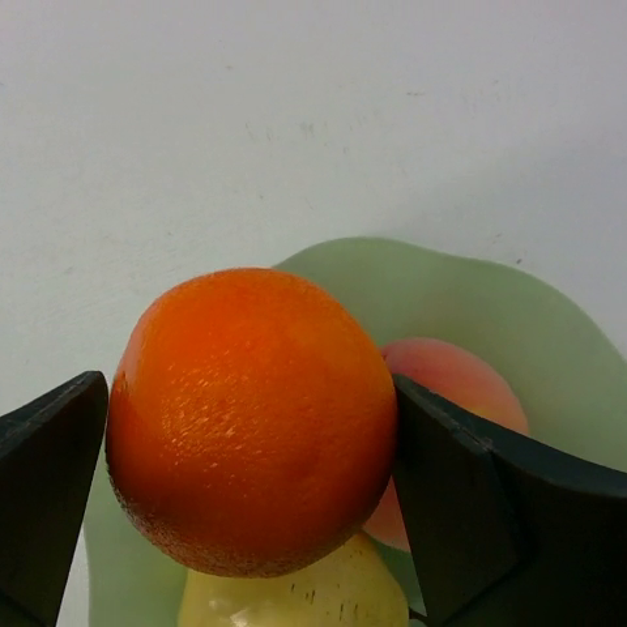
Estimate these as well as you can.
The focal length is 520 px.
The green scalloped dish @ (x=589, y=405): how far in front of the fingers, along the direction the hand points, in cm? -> 1.4 centimetres
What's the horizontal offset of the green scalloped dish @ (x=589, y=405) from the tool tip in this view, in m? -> 0.126 metres to the right
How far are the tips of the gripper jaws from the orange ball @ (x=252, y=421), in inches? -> 1.7 inches
